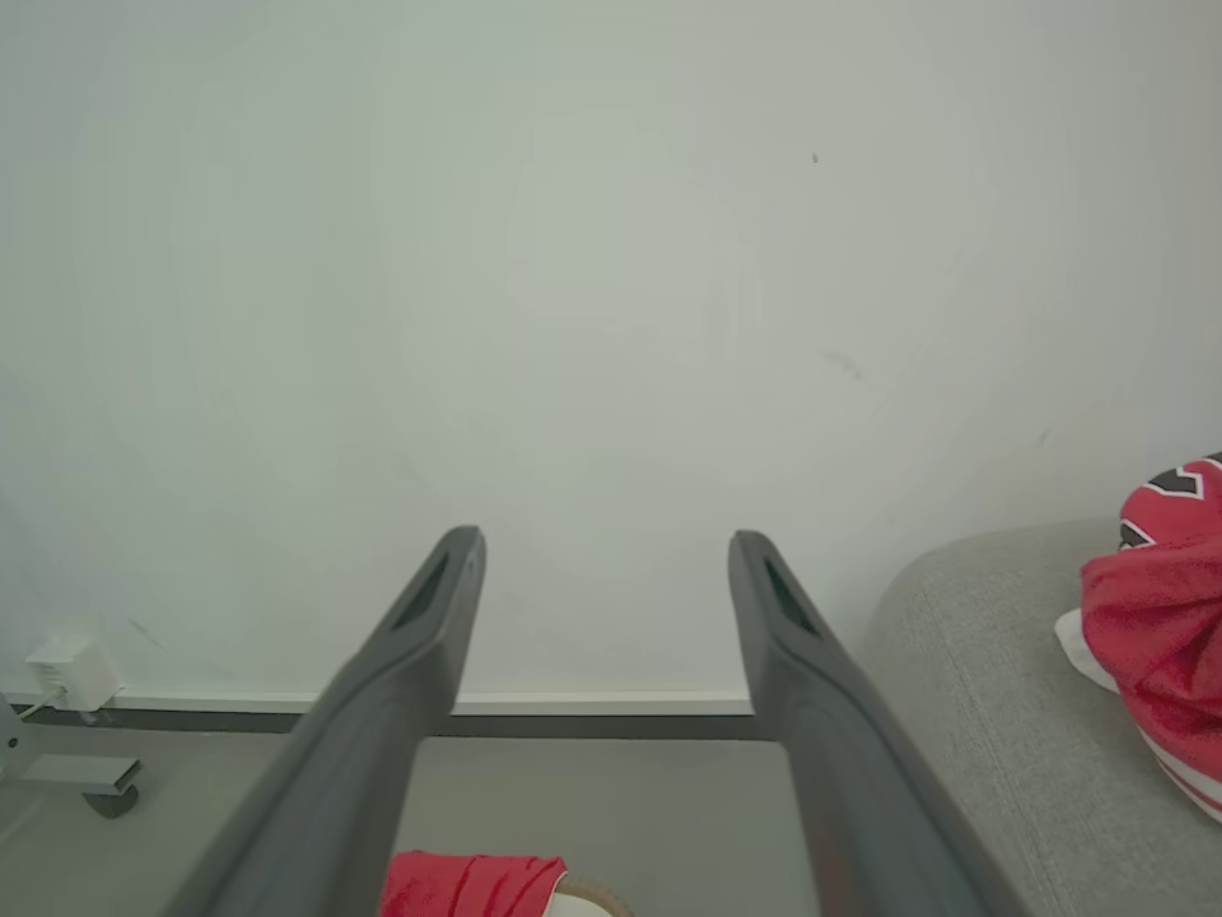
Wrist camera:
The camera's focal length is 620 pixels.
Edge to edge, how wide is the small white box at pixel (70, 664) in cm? 9.7cm.
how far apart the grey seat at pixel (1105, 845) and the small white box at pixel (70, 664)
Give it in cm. 112.2cm.
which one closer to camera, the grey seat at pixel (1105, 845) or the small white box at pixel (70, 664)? The grey seat.
